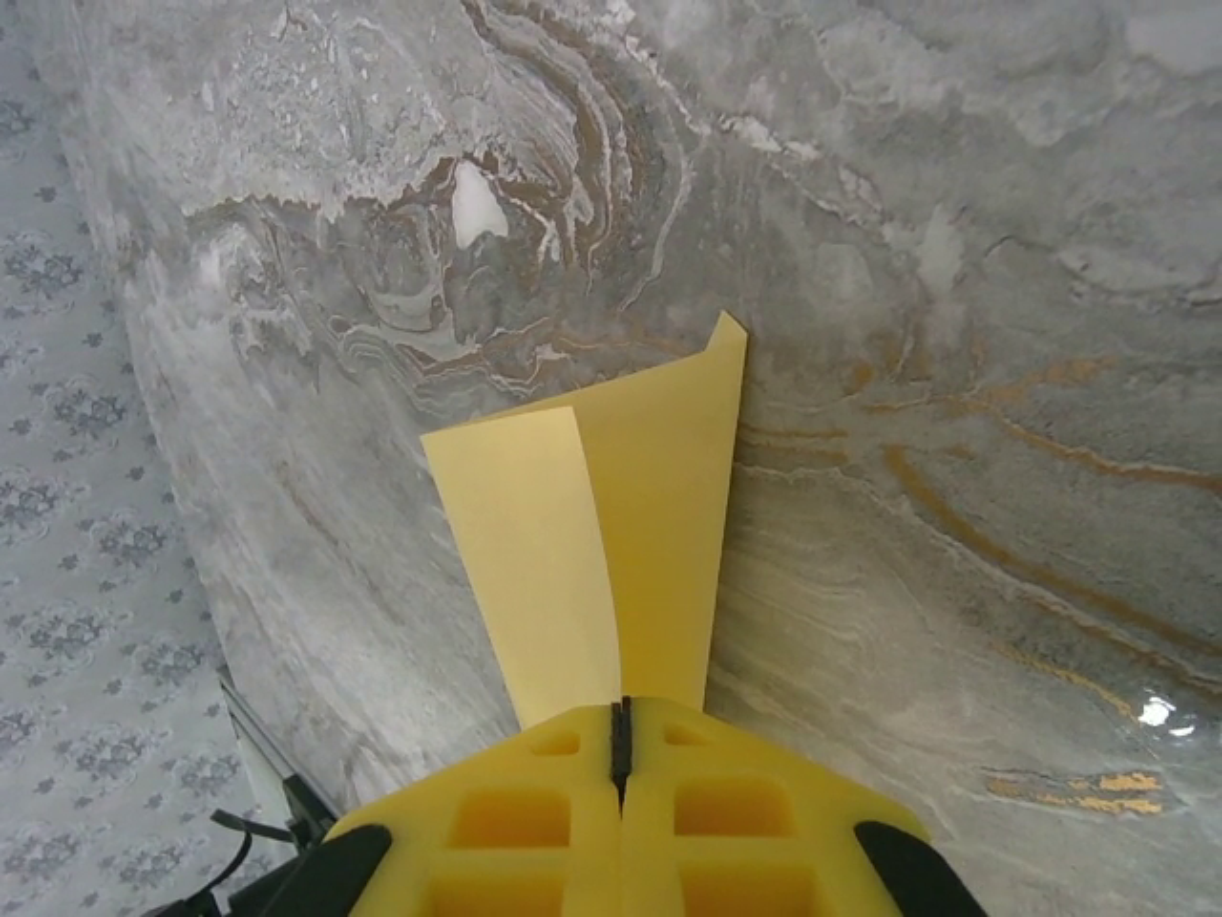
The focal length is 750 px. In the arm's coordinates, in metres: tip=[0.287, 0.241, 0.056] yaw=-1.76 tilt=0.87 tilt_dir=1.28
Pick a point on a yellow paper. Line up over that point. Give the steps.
Yellow paper: pixel (638, 457)
Where the gripper would land: (827, 614)
Gap right in the picture ≈ -0.025 m
Gap up in the picture ≈ 0.025 m
Picture right, in the arm's axes = (cos(yaw), sin(yaw)) = (cos(-1.76), sin(-1.76)) = (-0.188, -0.982)
Picture up, in the arm's axes = (-sin(yaw), cos(yaw)) = (0.982, -0.188)
Move = gap right × picture right + gap up × picture up = -0.025 × (-0.188, -0.982) + 0.025 × (0.982, -0.188) = (0.029, 0.020) m
Target = tip + move = (0.287, 0.241) + (0.029, 0.020) = (0.316, 0.261) m
Distance to move = √(0.029² + 0.020²) = 0.035 m
Lined up already (within 0.02 m)? 0.035 ≥ 0.02, so no
